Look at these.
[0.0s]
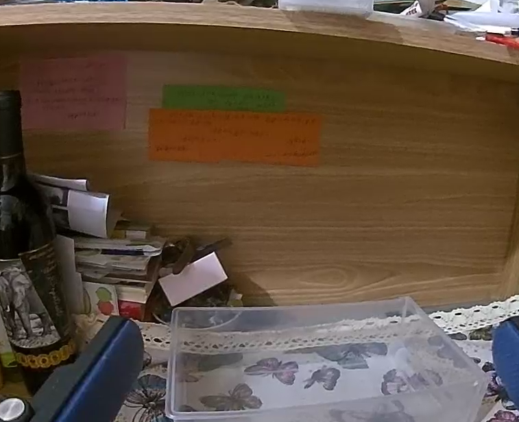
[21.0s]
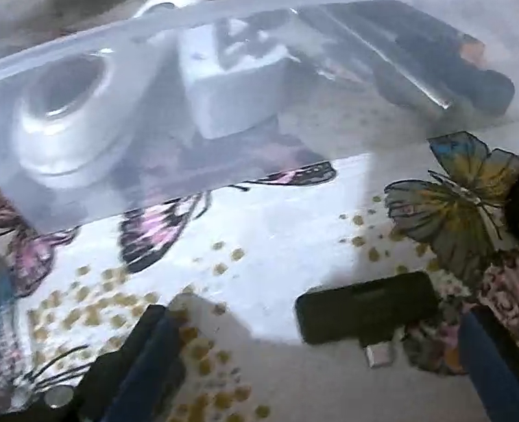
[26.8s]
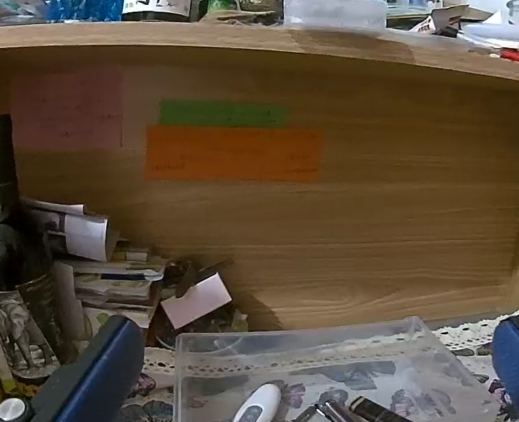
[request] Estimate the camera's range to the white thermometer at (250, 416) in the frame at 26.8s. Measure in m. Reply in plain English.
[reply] The white thermometer at (250, 416) in the frame at 26.8s lies at roughly 0.359 meters from the camera.
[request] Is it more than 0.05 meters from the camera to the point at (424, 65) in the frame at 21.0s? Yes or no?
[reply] yes
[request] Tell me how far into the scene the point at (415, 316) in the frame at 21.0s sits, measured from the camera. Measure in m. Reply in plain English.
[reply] The z-distance from the camera to the point at (415, 316) in the frame at 21.0s is 0.122 meters.
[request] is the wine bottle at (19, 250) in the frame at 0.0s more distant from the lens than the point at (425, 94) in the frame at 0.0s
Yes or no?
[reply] no
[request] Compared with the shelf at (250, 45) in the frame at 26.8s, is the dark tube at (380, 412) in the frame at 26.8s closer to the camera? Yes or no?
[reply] no
